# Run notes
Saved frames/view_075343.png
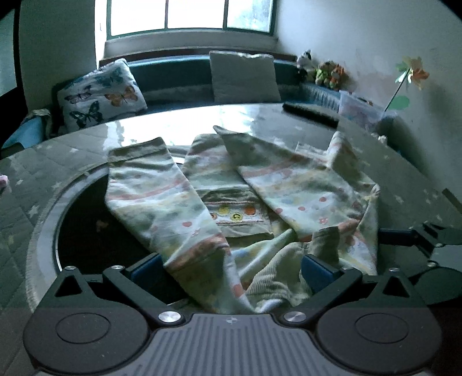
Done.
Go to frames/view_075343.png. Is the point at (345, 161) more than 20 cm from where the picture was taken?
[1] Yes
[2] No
1
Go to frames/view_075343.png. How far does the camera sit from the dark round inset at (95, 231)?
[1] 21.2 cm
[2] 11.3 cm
1
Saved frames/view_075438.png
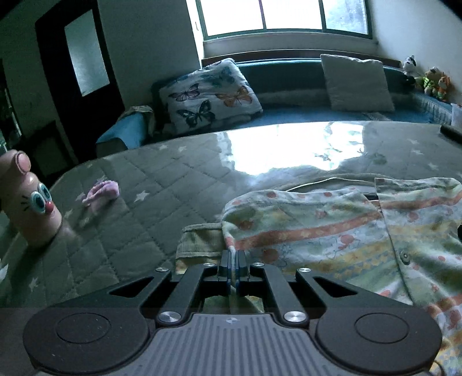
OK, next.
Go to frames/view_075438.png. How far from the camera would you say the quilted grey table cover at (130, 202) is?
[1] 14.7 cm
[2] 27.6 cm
2
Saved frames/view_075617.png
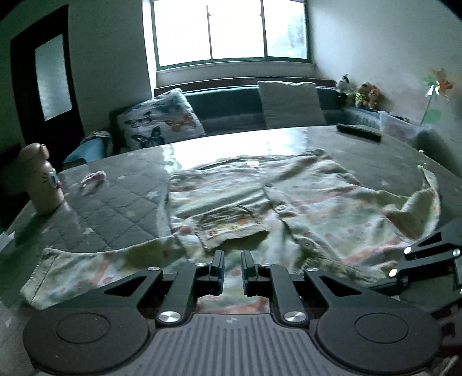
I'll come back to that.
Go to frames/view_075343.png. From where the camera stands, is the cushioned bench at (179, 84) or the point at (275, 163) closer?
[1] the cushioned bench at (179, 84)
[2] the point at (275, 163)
2
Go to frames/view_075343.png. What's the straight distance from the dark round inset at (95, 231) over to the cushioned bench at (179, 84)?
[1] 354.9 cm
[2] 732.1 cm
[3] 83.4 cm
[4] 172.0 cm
4
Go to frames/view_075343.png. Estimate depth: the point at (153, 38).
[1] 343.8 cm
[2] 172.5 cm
2
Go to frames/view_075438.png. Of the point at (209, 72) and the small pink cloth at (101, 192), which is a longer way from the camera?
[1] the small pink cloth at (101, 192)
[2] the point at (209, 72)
2
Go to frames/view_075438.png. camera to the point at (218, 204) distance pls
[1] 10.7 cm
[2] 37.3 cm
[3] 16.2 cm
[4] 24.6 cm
4
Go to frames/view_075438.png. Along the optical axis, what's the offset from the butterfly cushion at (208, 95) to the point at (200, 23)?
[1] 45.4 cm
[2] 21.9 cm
1
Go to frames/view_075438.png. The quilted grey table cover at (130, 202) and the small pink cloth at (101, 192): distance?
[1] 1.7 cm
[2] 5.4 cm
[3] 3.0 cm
2
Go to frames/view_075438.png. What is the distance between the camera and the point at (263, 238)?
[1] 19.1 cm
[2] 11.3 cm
1
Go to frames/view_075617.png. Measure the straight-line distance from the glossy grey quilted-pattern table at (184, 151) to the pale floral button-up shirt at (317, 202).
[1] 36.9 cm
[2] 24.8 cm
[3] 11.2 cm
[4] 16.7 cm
1
